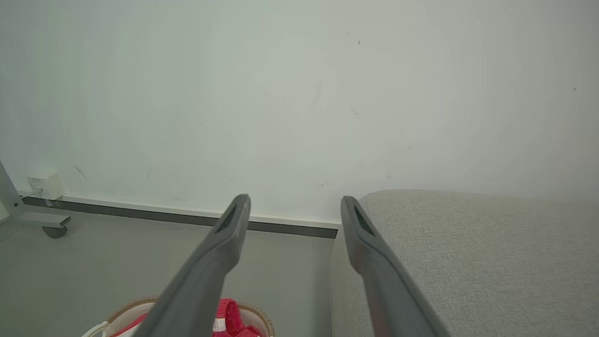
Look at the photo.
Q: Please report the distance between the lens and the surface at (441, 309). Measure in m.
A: 0.223 m
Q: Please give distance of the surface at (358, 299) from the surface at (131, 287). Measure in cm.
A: 62.4 cm
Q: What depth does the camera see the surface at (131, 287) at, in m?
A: 0.583 m
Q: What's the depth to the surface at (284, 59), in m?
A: 0.590 m
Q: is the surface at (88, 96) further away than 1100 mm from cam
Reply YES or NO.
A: NO
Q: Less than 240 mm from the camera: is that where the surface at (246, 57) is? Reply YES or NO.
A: NO
